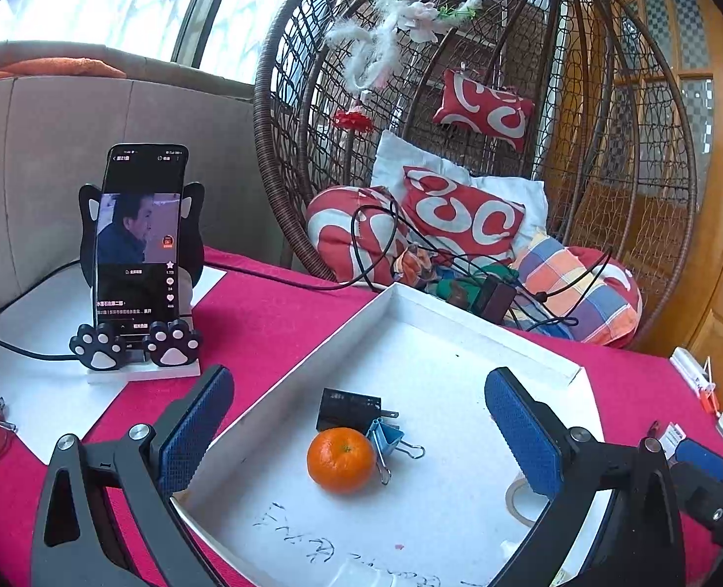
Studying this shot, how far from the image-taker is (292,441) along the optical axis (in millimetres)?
178

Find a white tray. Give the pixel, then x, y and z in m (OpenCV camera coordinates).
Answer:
[342,329], at (-0.015, 0.028, 0.239)

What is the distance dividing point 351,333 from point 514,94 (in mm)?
935

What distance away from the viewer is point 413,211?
715mm

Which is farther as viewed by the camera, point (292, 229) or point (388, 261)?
point (388, 261)

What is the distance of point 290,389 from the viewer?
184 mm

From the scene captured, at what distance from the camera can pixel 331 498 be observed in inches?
5.84

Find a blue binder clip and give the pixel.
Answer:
[388,440]

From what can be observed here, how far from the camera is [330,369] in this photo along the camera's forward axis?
236 millimetres

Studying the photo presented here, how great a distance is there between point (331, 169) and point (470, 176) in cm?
48.2

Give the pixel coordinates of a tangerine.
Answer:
(341, 458)

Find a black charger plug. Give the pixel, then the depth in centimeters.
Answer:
(348, 410), 18.7 centimeters

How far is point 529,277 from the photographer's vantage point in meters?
0.624

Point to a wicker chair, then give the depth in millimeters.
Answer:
(583, 161), 690 millimeters

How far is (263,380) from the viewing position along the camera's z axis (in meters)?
0.219

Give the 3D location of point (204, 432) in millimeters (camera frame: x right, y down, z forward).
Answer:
(-50, 44, 80)

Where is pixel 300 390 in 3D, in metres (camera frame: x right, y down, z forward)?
(-0.042, 0.067, 0.198)

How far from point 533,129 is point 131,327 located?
3.697ft

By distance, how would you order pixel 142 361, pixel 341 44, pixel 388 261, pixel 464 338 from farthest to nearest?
1. pixel 341 44
2. pixel 388 261
3. pixel 464 338
4. pixel 142 361

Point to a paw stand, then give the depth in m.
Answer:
(172, 344), 0.177 m

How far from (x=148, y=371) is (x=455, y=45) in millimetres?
1055

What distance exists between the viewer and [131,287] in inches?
6.79

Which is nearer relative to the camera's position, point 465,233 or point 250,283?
point 250,283
